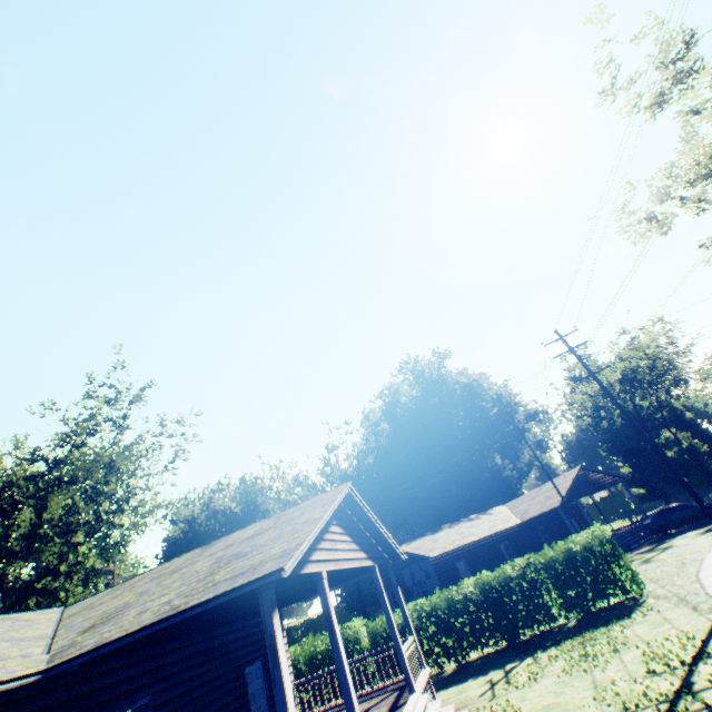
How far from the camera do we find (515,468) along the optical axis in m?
52.2

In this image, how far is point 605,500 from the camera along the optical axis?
71.9 m

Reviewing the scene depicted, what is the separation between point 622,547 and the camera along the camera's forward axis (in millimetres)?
27344

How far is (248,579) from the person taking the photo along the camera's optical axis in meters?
5.49

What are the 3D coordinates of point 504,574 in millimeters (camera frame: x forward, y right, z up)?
(16469, 6871, -10113)

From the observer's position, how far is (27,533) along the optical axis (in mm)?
27141

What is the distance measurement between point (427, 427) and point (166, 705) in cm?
4189

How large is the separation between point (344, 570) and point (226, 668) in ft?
16.6

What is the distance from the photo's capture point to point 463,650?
1551 cm

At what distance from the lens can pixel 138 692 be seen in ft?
26.7

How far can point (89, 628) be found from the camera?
23.5 feet

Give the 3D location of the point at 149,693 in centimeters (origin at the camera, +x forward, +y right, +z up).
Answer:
(836, -485, -793)

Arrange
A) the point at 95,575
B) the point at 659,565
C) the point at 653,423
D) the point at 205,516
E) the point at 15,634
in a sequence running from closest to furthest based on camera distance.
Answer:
the point at 15,634
the point at 659,565
the point at 95,575
the point at 205,516
the point at 653,423

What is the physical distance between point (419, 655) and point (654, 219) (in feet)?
76.4

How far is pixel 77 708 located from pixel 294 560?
18.7 ft

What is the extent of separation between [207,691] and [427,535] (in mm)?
25673

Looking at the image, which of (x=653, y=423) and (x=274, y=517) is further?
(x=653, y=423)

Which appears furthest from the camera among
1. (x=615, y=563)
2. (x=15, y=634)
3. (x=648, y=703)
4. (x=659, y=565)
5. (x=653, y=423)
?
(x=653, y=423)

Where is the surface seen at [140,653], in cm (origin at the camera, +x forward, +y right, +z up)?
(857, -518, -716)

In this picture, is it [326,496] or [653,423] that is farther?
[653,423]

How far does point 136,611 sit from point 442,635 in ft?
47.4

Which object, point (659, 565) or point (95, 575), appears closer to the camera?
point (659, 565)

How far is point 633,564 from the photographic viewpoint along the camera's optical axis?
20.8m
